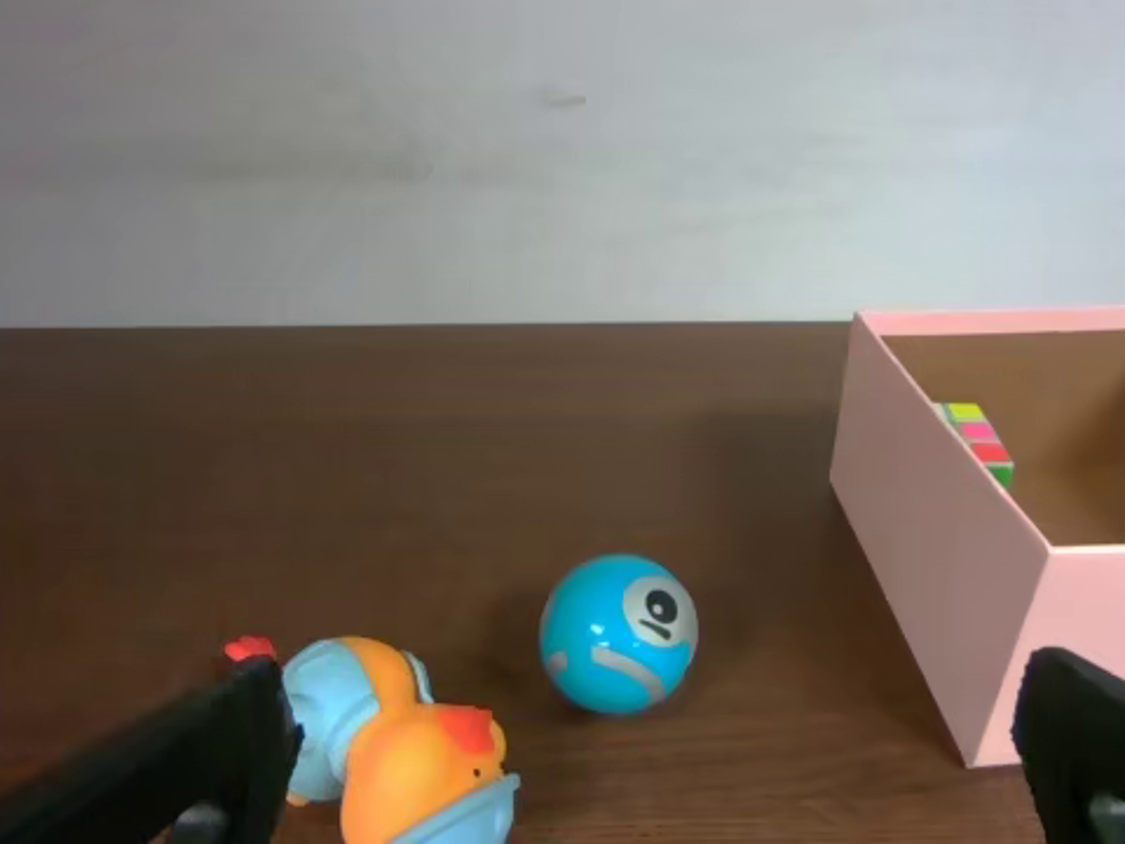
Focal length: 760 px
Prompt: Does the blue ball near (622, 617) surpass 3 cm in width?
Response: yes

